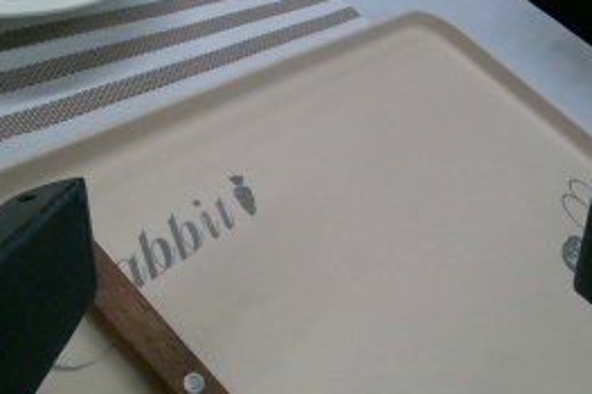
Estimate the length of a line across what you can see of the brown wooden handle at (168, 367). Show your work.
Actual span ≈ 1.4 cm
Edges: (151, 383), (189, 349)
Span in pixels = √((189 - 151)² + (383 - 349)²) = 51 px
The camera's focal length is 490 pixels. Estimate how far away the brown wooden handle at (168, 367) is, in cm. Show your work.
Depth = focal length · actual span / span in pixels = 490 · 1.4 / 51 = 13.5 cm
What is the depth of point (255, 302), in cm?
17.5
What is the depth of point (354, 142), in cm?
25.4
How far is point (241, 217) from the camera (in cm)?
19.6
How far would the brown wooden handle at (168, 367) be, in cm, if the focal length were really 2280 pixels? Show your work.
Depth = focal length · actual span / span in pixels = 2280 · 1.4 / 51 = 62.6 cm
